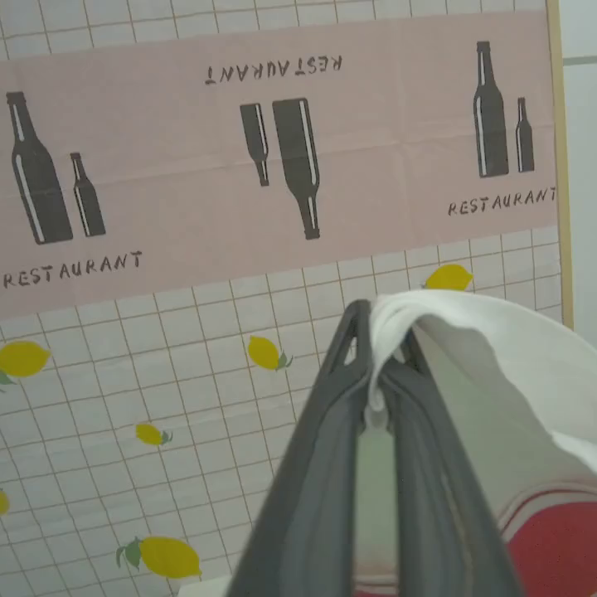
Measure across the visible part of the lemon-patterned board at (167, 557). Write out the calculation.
True size ≈ 12.2 cm
Opposite edges: (119, 548), (199, 564)
Size in the image = √((199 − 119)² + (564 − 548)²) = 82 px
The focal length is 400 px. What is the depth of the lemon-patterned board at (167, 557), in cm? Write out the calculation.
Depth = focal length × true size / size in the image = 400 × 12.2 / 82 = 59.5 cm
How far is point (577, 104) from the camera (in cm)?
75.3
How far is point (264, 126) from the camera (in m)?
0.517
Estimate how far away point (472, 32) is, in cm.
53.8
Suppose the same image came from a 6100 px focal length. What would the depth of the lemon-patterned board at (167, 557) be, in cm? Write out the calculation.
Depth = focal length × true size / size in the image = 6100 × 12.2 / 82 = 907.6 cm
